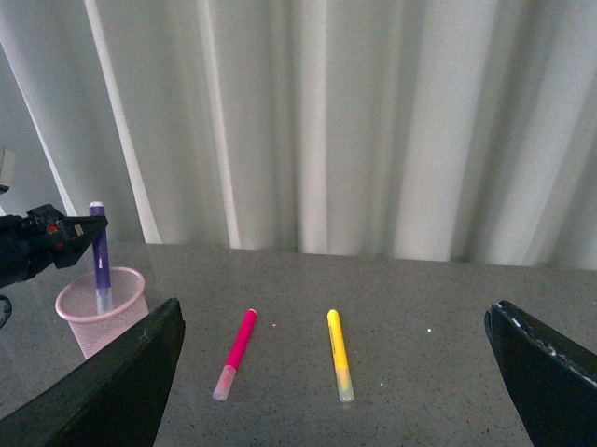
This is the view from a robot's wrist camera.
Q: What's the camera depth reading for the point at <144, 137>?
A: 582 mm
Q: Give the depth of the point at <413, 43> relative to the camera.
A: 496 mm
Q: Camera distance of the point at <302, 229>?
A: 657 mm
Q: Is the point at <508, 346> nearer the camera than the point at <404, 317>, or is it the reverse?
A: The point at <508, 346>
